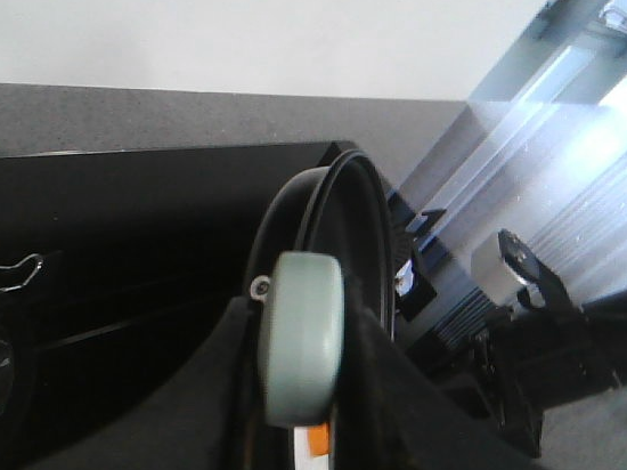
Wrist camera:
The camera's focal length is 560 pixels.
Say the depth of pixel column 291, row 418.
101 mm
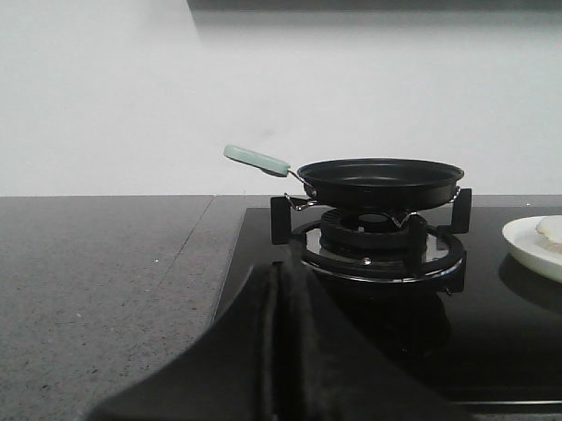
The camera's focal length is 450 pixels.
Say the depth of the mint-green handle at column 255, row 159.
374 mm
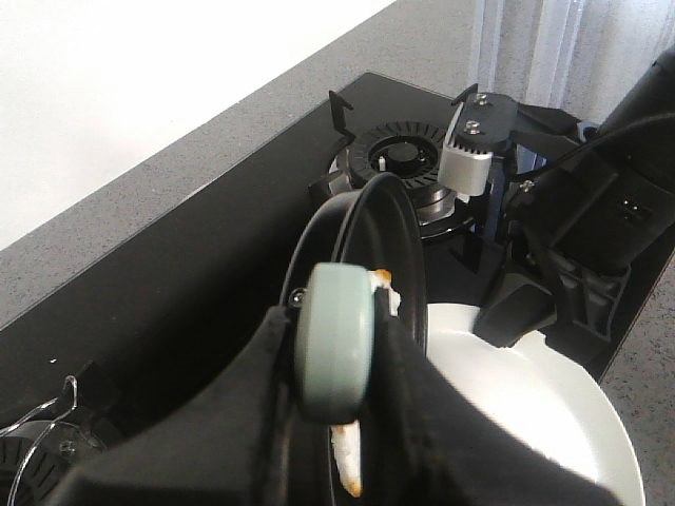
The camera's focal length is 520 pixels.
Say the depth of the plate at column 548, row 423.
322 mm
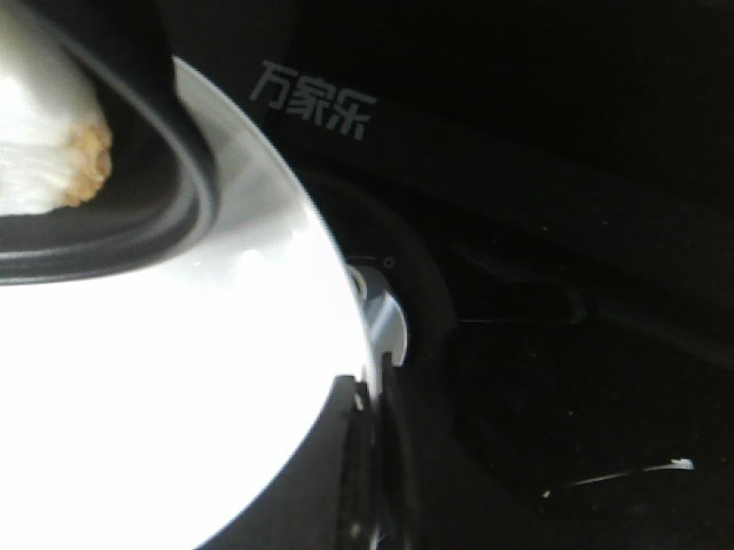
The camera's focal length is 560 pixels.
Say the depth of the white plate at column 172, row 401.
155 mm
